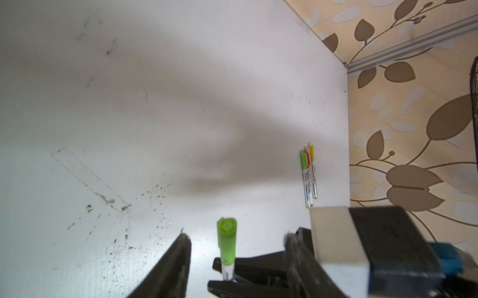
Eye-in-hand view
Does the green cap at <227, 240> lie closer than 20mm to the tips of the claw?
Yes
